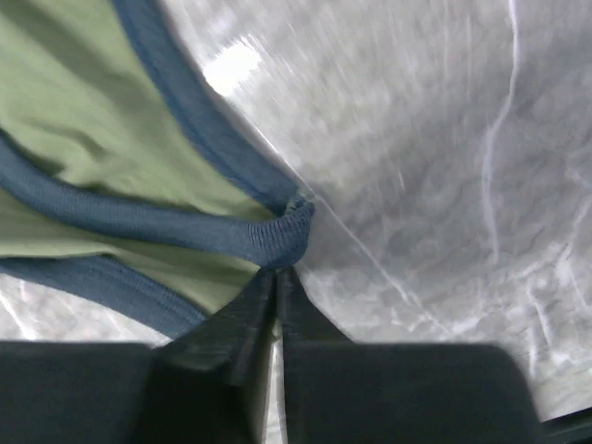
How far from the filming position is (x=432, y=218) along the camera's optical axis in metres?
0.14

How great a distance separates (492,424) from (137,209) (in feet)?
0.48

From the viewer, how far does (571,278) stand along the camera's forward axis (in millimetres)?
139

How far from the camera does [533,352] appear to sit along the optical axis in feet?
0.50

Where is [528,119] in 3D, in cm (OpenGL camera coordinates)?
(6.9, 3.0, -12.1)

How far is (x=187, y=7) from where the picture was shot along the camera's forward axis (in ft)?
0.41

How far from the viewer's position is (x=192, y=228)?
6.04 inches

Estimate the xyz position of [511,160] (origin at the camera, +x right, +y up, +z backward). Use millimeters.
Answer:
(67, 19, -127)

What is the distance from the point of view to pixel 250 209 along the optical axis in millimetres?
147

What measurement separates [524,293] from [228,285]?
0.11m

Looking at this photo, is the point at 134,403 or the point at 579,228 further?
the point at 579,228

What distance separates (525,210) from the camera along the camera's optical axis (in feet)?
0.43

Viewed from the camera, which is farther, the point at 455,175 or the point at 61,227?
the point at 61,227

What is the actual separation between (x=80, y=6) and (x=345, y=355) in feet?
0.47

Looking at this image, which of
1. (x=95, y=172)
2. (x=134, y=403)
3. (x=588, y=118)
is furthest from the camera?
(x=95, y=172)

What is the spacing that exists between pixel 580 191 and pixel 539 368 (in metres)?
0.07

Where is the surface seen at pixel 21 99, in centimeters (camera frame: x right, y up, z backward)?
(-9.9, 4.4, -14.5)

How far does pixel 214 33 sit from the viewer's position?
126 mm

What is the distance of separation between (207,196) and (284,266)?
3.8 centimetres

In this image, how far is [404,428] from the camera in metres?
0.03

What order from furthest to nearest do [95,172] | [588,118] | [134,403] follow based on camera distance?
1. [95,172]
2. [588,118]
3. [134,403]

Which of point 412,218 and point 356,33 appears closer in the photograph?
point 356,33

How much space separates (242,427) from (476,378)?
50mm
